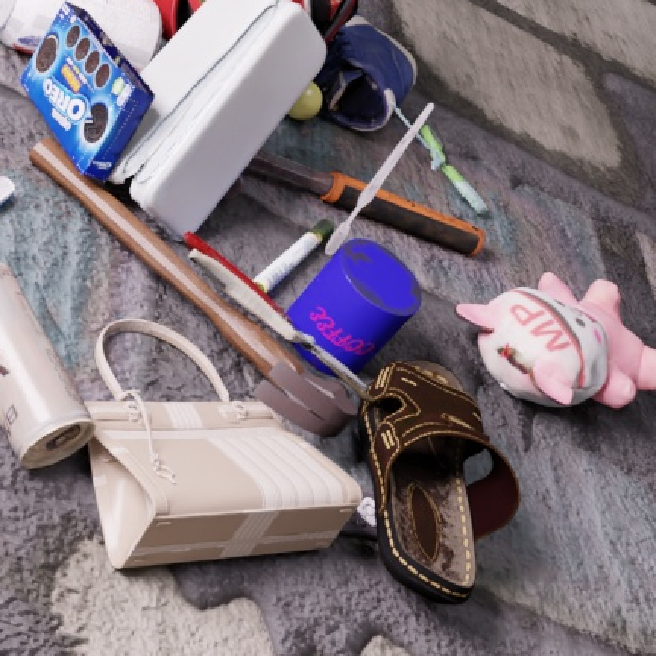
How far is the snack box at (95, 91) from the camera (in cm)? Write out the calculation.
Edges: (67, 2), (106, 179)
Real size parallel to the image plane: about 14.4 cm
Apparent size = sqrt((106 - 67)^2 + (179 - 2)^2) = 181 px
Focal length: about 1390 px
Distance = focal length * real size / apparent size = 1390 * 14.4 / 181 = 110.6 cm
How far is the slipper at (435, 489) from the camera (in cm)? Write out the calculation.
Edges: (424, 362), (457, 604)
Real size parallel to the image plane: about 18.6 cm
Apparent size = sqrt((457 - 424)^2 + (604 - 362)^2) = 244 px
Distance = focal length * real size / apparent size = 1390 * 18.6 / 244 = 106.0 cm
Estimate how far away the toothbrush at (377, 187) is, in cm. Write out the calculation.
Edges: (430, 103), (326, 253)
Real size parallel to the image plane: about 15.6 cm
Apparent size = sqrt((430 - 326)^2 + (253 - 103)^2) = 183 px
Distance = focal length * real size / apparent size = 1390 * 15.6 / 183 = 118.5 cm
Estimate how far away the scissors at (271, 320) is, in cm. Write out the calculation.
Edges: (185, 241), (369, 395)
Real size parallel to the image plane: about 18.4 cm
Apparent size = sqrt((369 - 185)^2 + (395 - 241)^2) = 240 px
Distance = focal length * real size / apparent size = 1390 * 18.4 / 240 = 106.6 cm
